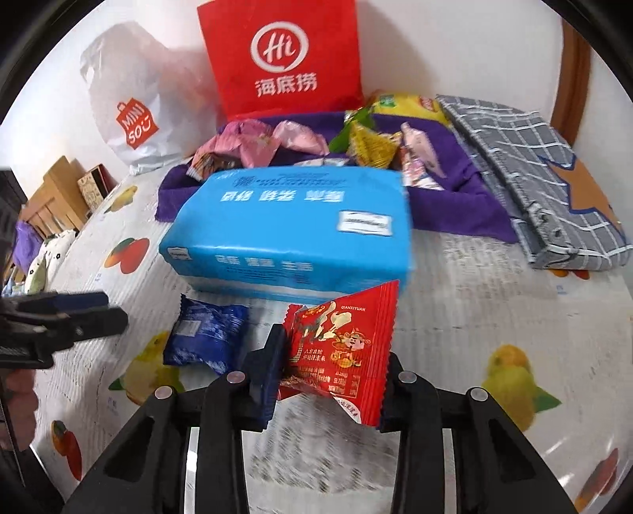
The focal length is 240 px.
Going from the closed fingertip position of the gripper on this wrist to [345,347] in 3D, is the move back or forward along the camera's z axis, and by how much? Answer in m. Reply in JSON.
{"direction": "back", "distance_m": 0.042}

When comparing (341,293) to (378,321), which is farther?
(341,293)

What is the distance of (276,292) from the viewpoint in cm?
15.1

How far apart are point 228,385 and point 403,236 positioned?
102 mm

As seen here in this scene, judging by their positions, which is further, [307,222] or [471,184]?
[471,184]

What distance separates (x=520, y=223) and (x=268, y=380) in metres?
0.25

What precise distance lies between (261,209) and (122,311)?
114 millimetres

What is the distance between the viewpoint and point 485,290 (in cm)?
15.3

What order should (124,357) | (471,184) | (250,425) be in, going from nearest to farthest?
(250,425) → (124,357) → (471,184)

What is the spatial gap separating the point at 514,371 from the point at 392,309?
11.9cm

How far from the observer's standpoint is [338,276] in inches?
4.82

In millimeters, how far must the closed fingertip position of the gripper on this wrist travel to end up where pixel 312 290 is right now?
27

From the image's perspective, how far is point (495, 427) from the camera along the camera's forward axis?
4.9cm

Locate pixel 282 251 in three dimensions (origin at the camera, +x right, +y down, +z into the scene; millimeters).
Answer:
(-19, -9, 119)

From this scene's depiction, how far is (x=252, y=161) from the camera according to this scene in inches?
7.10

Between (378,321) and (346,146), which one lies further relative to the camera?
(346,146)

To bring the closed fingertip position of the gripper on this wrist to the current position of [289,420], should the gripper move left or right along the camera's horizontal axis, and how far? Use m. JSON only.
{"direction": "left", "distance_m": 0.019}

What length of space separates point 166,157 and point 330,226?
416mm

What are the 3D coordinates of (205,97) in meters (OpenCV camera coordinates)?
(-0.204, -0.305, 0.315)

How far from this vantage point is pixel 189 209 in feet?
0.48

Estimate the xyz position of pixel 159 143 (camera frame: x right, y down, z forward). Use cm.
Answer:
(-28.7, -22.3, 31.8)

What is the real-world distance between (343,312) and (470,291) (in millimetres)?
116

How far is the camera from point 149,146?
319 millimetres

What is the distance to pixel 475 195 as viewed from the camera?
16.4cm

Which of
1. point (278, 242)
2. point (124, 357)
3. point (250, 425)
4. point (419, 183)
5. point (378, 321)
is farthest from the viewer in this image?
point (419, 183)

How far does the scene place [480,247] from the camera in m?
0.18

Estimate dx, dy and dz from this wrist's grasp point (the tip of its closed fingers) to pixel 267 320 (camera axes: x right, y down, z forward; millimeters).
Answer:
(-37, -2, 28)
